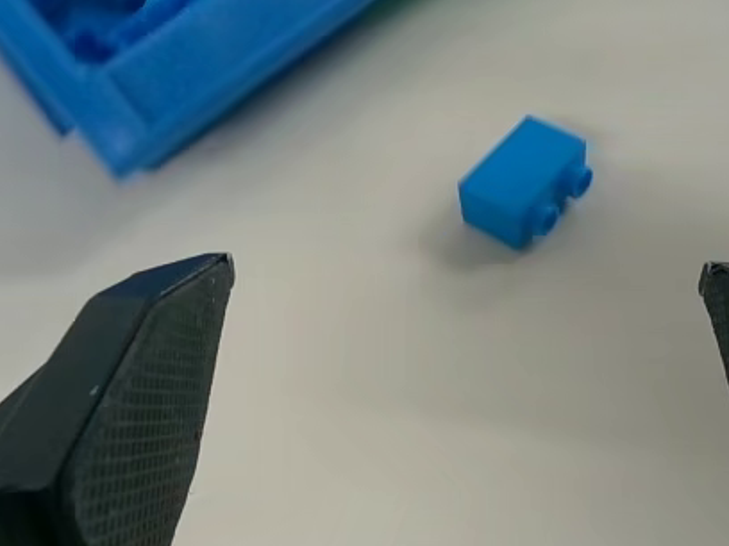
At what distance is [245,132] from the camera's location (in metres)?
0.23

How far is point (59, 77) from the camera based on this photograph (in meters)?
0.19

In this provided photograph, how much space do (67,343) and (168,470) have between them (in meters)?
0.02

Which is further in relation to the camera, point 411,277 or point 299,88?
point 299,88

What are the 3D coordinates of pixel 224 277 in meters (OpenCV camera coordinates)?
(-0.020, 0.001, 0.101)

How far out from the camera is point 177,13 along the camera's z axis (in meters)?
0.21

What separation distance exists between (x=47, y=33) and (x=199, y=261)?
12.2 cm

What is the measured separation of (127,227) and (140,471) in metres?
0.15

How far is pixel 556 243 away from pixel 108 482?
0.433 ft

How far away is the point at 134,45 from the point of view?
7.70 inches

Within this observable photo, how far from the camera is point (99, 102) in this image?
19.0 centimetres

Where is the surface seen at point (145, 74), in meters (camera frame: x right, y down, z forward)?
(-0.060, -0.055, 0.196)

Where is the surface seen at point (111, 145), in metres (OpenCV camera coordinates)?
(-0.067, -0.034, 0.191)

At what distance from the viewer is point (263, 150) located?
0.22 metres

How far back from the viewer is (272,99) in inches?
9.18

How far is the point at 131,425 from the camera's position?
7.0 centimetres

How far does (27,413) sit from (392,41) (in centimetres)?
20.0

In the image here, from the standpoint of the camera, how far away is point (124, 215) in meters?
0.21

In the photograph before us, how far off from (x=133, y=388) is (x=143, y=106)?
0.14m
